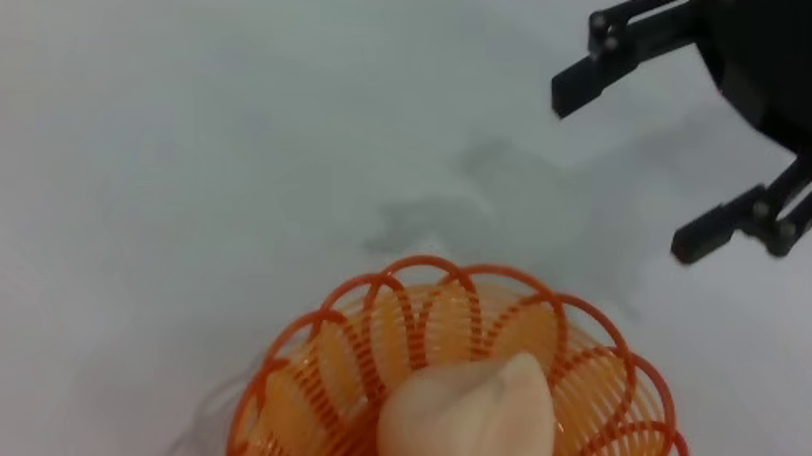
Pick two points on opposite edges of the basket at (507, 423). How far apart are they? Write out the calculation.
Real span ≈ 17.7 cm
Endpoints: (232, 423), (676, 423)
Apparent span = 676 − 232 = 444 px
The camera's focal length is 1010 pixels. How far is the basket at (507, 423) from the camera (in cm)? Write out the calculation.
Depth = focal length × real span ÷ apparent span = 1010 × 17.7 ÷ 444 = 40.3 cm
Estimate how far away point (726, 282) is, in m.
0.514
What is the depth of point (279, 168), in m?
0.494
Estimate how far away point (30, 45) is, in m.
0.506
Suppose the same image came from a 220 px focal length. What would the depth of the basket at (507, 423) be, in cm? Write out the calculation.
Depth = focal length × real span ÷ apparent span = 220 × 17.7 ÷ 444 = 8.8 cm
